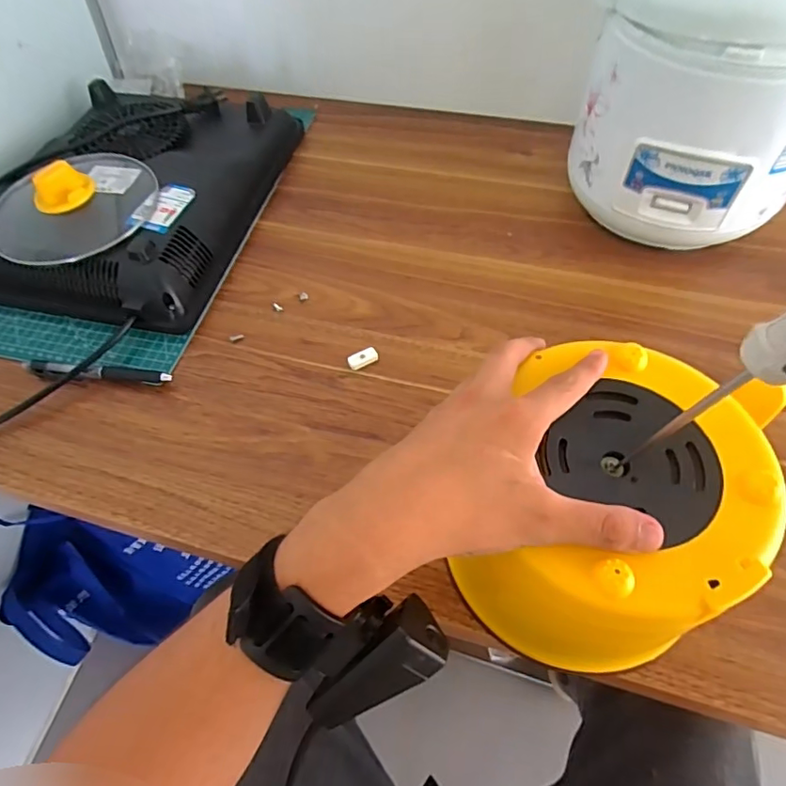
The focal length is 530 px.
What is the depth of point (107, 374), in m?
0.461
